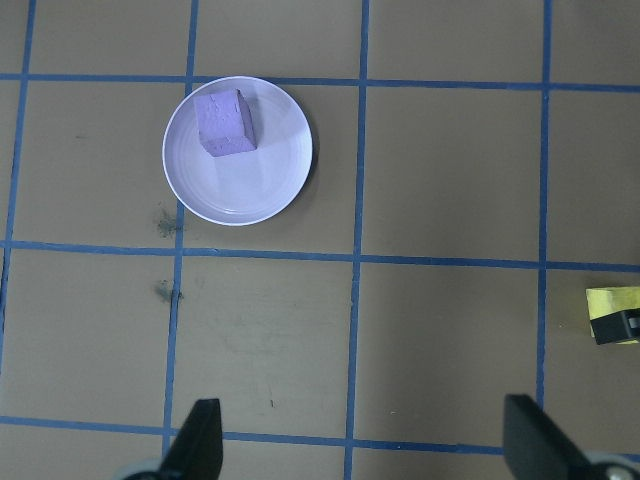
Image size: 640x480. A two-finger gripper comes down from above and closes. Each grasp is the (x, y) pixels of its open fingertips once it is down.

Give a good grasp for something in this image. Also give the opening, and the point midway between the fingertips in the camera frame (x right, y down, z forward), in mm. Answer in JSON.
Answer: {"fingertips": [[196, 130], [256, 119]], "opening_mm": 80, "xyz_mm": [-128, -146, 600]}

